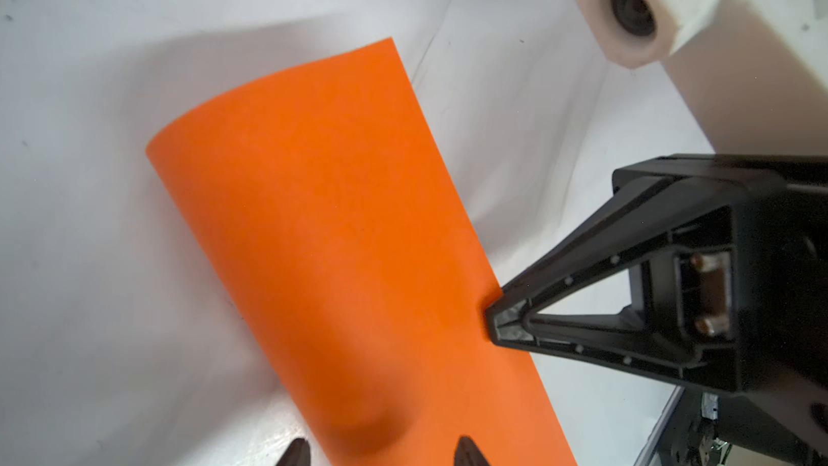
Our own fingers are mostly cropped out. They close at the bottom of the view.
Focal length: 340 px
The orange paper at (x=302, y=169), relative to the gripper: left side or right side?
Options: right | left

left

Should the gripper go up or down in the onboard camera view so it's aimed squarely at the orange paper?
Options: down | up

up

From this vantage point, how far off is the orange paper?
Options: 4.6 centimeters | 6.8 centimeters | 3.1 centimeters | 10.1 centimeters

10.1 centimeters

